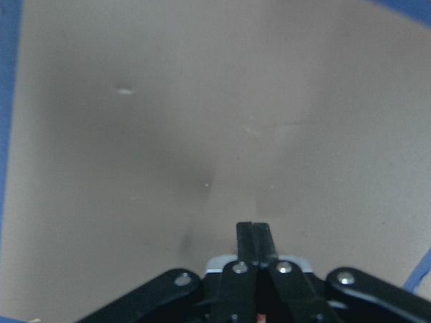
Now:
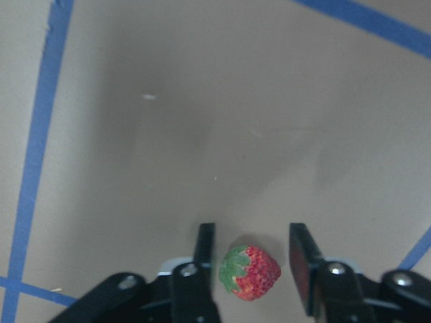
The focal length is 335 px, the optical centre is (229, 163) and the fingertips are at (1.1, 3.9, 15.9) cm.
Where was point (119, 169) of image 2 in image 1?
[96, 180]
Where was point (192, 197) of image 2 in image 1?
[182, 208]
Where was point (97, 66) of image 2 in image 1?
[60, 56]
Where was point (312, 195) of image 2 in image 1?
[317, 199]
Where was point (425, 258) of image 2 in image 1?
out of view
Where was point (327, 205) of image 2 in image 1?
[334, 209]
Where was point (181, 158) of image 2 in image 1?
[167, 163]
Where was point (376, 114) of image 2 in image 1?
[385, 103]
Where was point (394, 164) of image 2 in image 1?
[406, 160]
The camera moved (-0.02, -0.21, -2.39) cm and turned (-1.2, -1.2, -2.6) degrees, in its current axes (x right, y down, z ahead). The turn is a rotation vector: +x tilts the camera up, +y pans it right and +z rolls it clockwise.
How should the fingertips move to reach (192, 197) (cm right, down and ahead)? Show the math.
Same point in image 1: (182, 208)
Lens distortion: small
With the camera's turn undone = (182, 208) rotated by (1.2, 1.2, 2.6) degrees = (187, 199)
Parallax in x = 187 - 192 = -5 px, too small to triangulate
Estimated depth ~ 19.7 cm
Right of the camera = (x - centre x) * depth / focal length = (192 - 229) * 19.7 / 335 = -2.2 cm
Down from the camera = (y - centre y) * depth / focal length = (197 - 163) * 19.7 / 335 = 2.0 cm
Offset = (right, down, depth) - fingertips = (-2.2, 2.0, 19.7) - (1.1, 3.9, 15.9) = (-3.3, -1.9, 3.8) cm
If I closed now, would that point be between the fingertips? no
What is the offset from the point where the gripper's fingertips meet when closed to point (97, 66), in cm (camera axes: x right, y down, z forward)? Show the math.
Same point in image 1: (60, 56)
Lens distortion: small
With the camera's turn undone = (60, 56) rotated by (1.2, 1.2, 2.6) degrees = (73, 42)
Parallax in x = 73 - 97 = -24 px
Pixels from centre = 73 - 229 = -156 px
Depth = (focal length * move right - pixels from centre * move ahead) / parallax = (335 * (-0.02) - (-156) * (-2.39)) / (-24) = (-6.7 - 372.84) / (-24) = -379.54 / (-24) = 15.8 cm
Right of the camera = (x - centre x) * depth / focal length = (97 - 229) * 15.8 / 335 = -6.2 cm
Down from the camera = (y - centre y) * depth / focal length = (66 - 163) * 15.8 / 335 = -4.6 cm
Offset = (right, down, depth) - fingertips = (-6.2, -4.6, 15.8) - (1.1, 3.9, 15.9) = (-7.3, -8.5, -0.1) cm
If I closed now, would that point be between the fingertips? no
